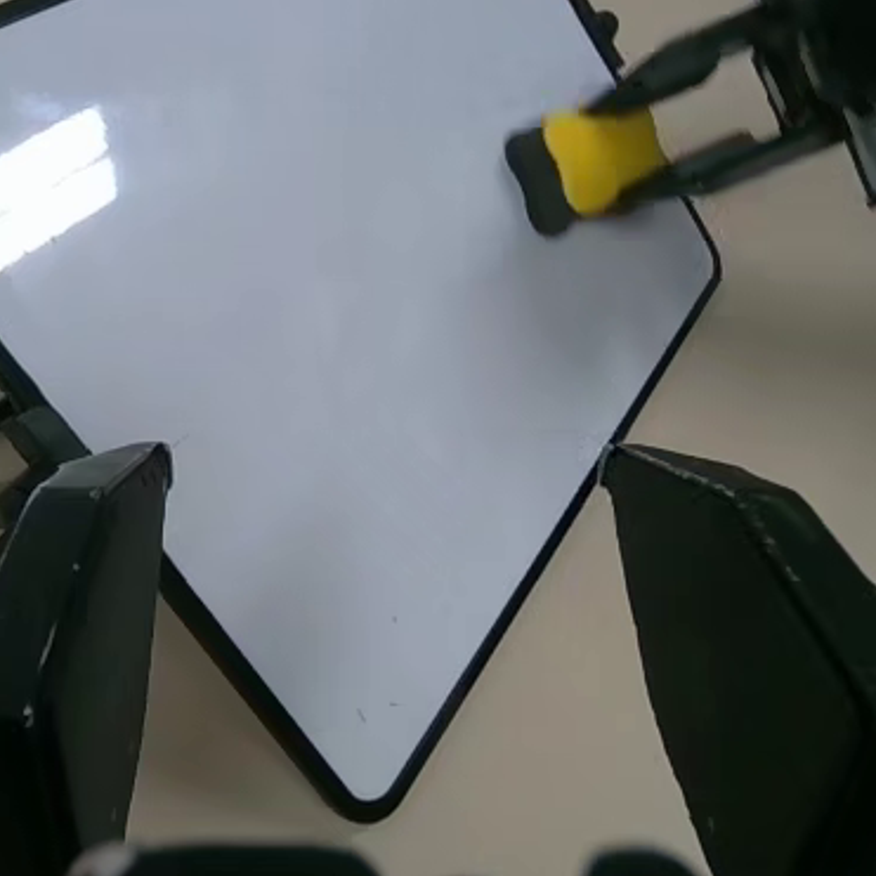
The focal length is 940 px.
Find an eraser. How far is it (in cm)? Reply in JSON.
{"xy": [596, 164], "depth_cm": 29.9}
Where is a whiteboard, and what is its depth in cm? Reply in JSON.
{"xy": [270, 298], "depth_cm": 22.8}
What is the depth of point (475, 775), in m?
0.223
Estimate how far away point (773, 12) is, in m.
0.289
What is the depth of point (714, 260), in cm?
36.2
